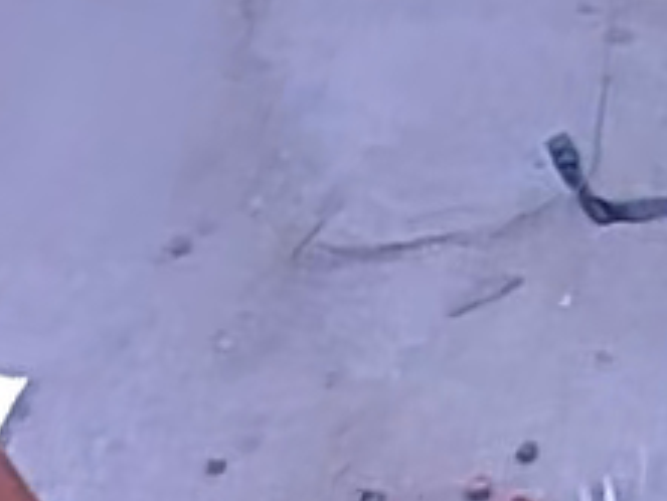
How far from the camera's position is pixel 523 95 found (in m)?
1.24

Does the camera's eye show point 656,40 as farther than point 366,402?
Yes

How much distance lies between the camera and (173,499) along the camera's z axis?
1.09 meters

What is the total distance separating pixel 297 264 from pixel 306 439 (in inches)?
5.50

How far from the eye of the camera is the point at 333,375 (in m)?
1.12

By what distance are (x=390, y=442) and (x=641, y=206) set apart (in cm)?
24.9

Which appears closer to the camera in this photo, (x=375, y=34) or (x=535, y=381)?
(x=535, y=381)

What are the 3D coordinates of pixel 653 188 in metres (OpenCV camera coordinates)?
(0.222, -0.043, 1.179)

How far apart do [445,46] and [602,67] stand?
0.12 meters

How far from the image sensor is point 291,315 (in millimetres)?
1156

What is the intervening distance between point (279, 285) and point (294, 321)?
0.105 feet

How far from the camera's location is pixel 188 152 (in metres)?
1.29

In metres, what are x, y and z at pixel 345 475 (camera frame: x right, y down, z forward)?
(0.008, 0.139, 1.074)

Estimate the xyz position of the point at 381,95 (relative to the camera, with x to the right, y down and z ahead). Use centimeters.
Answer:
(3.5, -11.3, 124.7)

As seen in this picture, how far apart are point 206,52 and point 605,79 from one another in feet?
1.06

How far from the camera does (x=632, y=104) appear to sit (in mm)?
1222

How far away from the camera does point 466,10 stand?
130.0cm

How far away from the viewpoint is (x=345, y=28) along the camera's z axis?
130.7cm

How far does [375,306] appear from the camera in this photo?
114.4 centimetres

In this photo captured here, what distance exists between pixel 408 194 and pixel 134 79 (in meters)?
0.30
